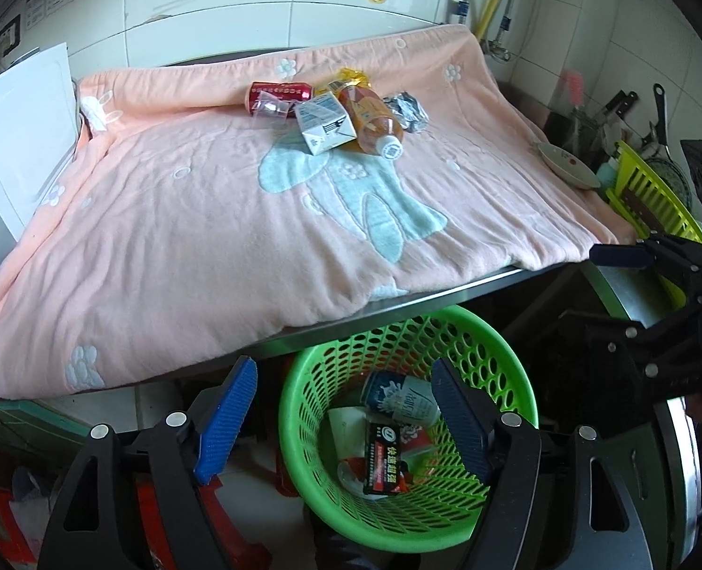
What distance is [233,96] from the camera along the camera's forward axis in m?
0.415

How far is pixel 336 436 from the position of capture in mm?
396

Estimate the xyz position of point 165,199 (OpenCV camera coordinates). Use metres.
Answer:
(-0.210, -0.098, 0.271)

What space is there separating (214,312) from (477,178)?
1.287 feet

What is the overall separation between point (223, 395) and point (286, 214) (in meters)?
0.222

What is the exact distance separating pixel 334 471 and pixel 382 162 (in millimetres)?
450

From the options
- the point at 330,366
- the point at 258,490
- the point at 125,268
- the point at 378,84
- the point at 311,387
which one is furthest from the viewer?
the point at 258,490

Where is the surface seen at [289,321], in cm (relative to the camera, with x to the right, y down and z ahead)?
(-4.2, 2.5, 19.3)

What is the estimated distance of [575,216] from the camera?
38.9 cm

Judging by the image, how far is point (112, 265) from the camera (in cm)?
20.6

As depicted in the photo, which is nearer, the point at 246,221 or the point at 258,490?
the point at 246,221

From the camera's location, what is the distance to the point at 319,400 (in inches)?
13.89

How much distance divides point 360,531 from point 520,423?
0.194m

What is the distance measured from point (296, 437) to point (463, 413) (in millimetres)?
185

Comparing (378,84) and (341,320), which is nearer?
(341,320)

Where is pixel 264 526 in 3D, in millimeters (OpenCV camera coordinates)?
(-252, 721, 615)

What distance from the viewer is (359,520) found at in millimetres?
192

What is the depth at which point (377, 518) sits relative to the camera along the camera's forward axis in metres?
0.231

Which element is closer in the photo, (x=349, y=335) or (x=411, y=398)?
(x=349, y=335)

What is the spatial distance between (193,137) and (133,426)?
1.781 feet

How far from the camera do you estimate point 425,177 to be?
0.362 meters

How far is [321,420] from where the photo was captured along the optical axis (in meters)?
0.410

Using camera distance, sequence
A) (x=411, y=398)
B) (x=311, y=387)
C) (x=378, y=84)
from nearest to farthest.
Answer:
1. (x=311, y=387)
2. (x=411, y=398)
3. (x=378, y=84)
